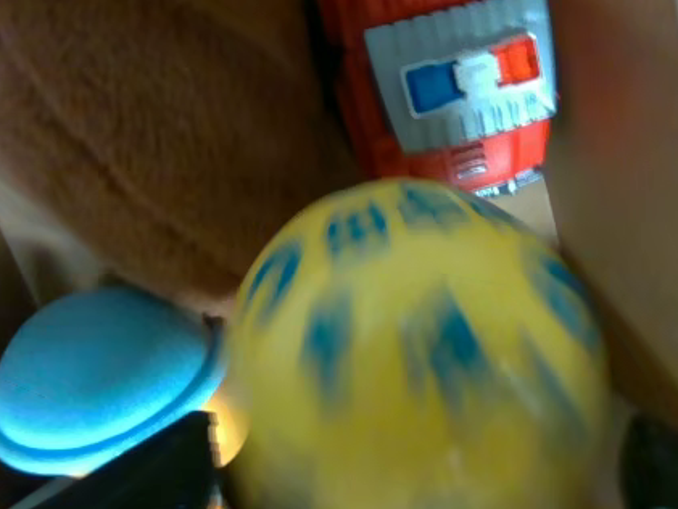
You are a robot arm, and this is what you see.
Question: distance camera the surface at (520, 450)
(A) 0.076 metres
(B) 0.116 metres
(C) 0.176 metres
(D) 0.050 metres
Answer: A

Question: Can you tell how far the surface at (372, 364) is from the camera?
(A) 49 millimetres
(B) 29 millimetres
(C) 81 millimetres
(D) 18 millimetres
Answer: C

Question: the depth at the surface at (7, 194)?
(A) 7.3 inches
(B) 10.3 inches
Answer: A

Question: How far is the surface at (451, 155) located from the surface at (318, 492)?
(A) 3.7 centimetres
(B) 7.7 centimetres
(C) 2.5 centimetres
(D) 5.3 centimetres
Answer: B

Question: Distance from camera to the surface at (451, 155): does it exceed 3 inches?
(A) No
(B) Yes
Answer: B

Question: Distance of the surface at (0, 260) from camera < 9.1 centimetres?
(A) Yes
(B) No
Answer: B

